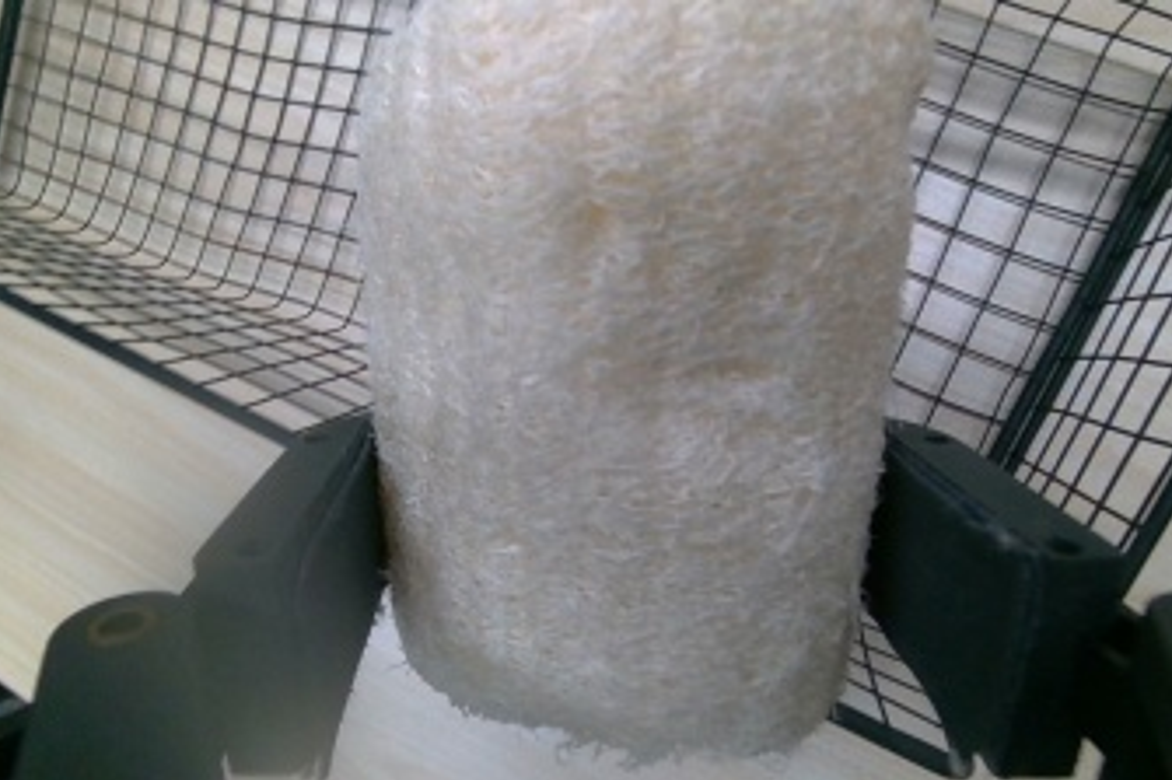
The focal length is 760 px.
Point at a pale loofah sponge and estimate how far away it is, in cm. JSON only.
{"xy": [634, 232], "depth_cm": 6.4}
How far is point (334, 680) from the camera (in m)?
0.078
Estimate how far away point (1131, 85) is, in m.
0.174
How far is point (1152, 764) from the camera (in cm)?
6.1
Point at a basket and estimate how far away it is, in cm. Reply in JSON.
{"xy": [92, 148], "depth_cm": 27.9}
